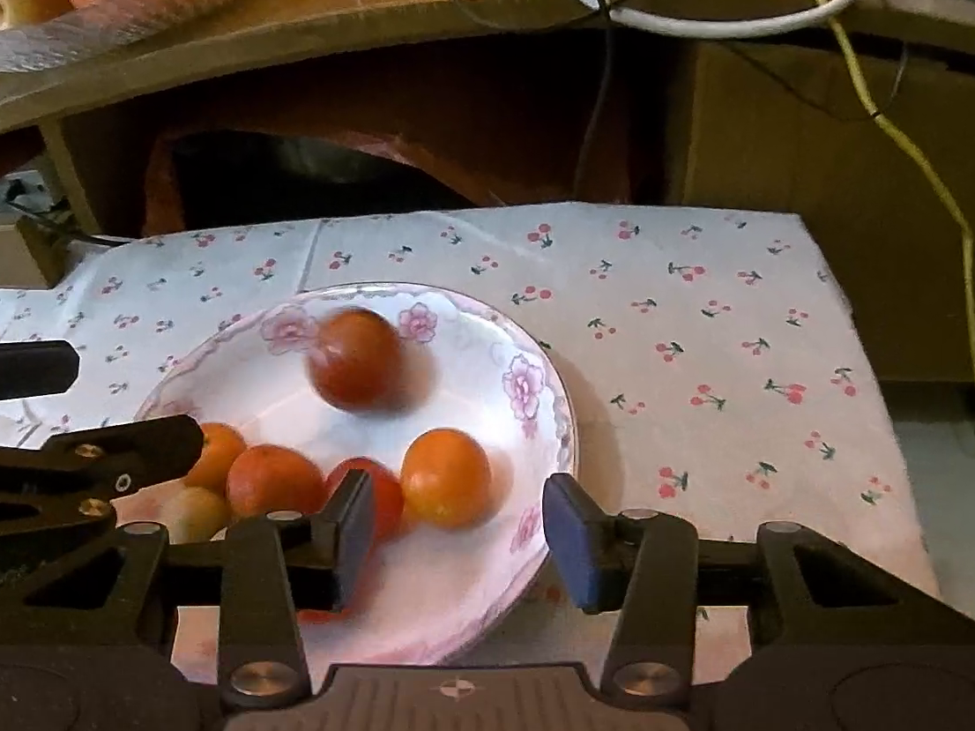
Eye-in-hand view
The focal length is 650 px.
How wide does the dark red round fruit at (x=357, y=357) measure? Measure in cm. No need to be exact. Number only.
4

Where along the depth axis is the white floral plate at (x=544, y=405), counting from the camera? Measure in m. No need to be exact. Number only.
0.24

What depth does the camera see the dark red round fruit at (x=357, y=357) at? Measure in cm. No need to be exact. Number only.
25

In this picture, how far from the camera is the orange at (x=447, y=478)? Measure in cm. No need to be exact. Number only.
22

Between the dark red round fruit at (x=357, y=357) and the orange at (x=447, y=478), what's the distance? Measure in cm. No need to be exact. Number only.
7

